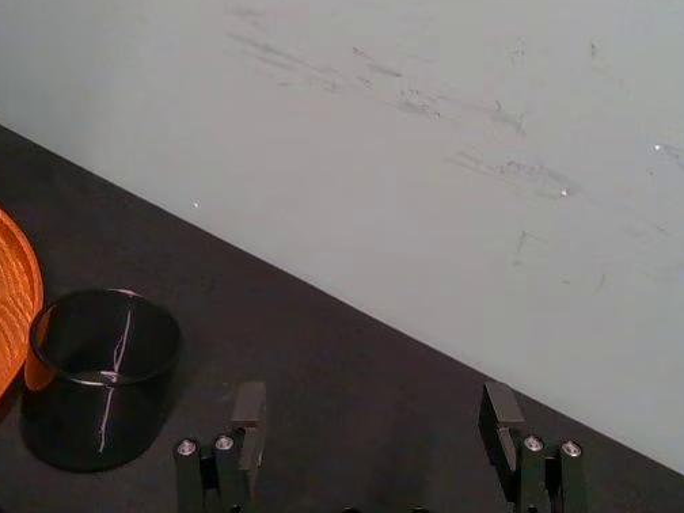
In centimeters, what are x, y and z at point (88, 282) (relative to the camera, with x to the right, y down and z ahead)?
(-16.9, 1.8, 36.2)

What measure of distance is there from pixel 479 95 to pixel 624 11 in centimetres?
9.7

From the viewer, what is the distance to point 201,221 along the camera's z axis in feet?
1.533

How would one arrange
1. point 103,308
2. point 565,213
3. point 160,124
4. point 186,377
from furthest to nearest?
point 160,124
point 565,213
point 186,377
point 103,308

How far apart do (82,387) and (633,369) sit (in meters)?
0.363

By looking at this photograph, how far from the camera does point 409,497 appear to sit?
299 millimetres

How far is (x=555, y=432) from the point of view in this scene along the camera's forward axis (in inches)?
15.42

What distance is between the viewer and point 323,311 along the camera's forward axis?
1.393ft

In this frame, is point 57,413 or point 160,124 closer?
point 57,413

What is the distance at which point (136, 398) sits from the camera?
0.236m

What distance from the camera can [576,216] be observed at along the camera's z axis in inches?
14.23

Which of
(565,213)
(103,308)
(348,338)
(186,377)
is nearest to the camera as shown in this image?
(103,308)

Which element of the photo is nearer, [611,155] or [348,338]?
[611,155]

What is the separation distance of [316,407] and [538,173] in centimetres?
21.4

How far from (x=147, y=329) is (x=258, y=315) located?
118mm

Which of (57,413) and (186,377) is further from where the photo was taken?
(186,377)

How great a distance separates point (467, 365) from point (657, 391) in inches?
5.46

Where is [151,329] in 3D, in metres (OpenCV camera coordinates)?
(-0.099, 0.037, 0.280)

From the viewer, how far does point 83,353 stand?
0.283 meters

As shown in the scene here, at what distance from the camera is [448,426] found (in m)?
0.358

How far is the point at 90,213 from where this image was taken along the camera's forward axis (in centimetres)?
43.1

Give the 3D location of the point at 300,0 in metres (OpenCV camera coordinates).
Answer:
(-0.029, -0.179, 0.368)

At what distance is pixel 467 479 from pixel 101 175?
1.295 feet
